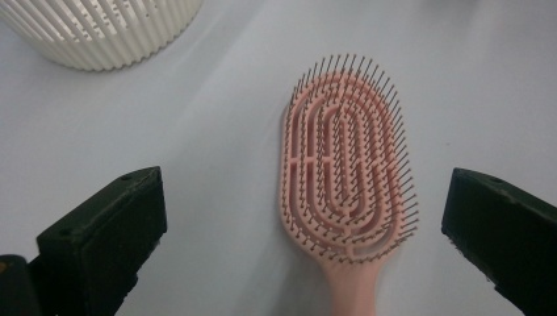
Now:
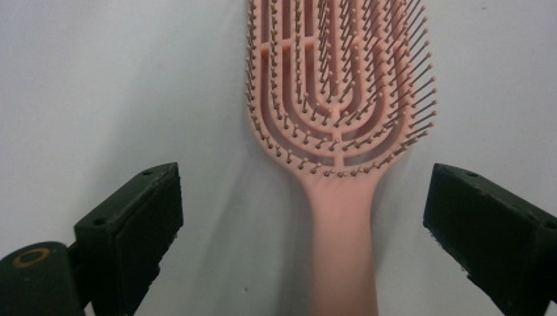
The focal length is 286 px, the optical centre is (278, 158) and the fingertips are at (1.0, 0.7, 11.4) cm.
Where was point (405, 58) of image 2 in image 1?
[395, 178]
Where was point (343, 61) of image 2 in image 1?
[351, 176]
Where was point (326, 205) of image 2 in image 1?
[341, 284]
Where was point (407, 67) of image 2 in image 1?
[397, 185]
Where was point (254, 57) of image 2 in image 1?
[285, 167]
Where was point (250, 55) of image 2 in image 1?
[282, 165]
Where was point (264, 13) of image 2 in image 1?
[294, 137]
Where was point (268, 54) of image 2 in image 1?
[296, 166]
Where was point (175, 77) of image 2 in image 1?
[222, 175]
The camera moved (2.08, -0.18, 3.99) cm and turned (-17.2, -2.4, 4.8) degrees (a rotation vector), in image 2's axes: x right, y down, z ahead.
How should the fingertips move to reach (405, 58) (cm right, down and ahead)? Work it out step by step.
Match in image 1: (395, 178)
Lens distortion: small
With the camera's turn undone = (395, 178) rotated by (17.2, 2.4, -4.8) degrees = (411, 79)
Disparity in y = 79 - 58 = 21 px
Pixels from centre = 79 - 158 = -79 px
Depth = (focal length * move down - pixels from centre * move ahead) / disparity = (286 * (-0.18) - (-79) * 3.99) / 21 = (-51.48 - (-315.21)) / 21 = 263.73 / 21 = 12.6 cm
Right of the camera = (x - centre x) * depth / focal length = (405 - 278) * 12.6 / 286 = 5.6 cm
Down from the camera = (y - centre y) * depth / focal length = (58 - 158) * 12.6 / 286 = -4.4 cm
From the fingertips = (right, down, depth) - fingertips = (5.6, -4.4, 12.6) - (1.0, 0.7, 11.4) = (4.6, -5.1, 1.2) cm
Would closing now pinch that exact spot? no
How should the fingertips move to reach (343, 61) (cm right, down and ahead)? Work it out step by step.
Match in image 1: (351, 176)
Lens distortion: small
With the camera's turn undone = (351, 176) rotated by (17.2, 2.4, -4.8) degrees = (364, 82)
Disparity in x = 364 - 343 = 21 px
Pixels from centre = 364 - 278 = 86 px
Depth = (focal length * move right - pixels from centre * move ahead) / disparity = (286 * 2.08 - 86 * 3.99) / 21 = (594.88 - 343.14) / 21 = 251.74 / 21 = 12.0 cm
Right of the camera = (x - centre x) * depth / focal length = (343 - 278) * 12.0 / 286 = 2.7 cm
Down from the camera = (y - centre y) * depth / focal length = (61 - 158) * 12.0 / 286 = -4.1 cm
From the fingertips = (right, down, depth) - fingertips = (2.7, -4.1, 12.0) - (1.0, 0.7, 11.4) = (1.7, -4.8, 0.6) cm
Would closing now pinch that exact spot? no
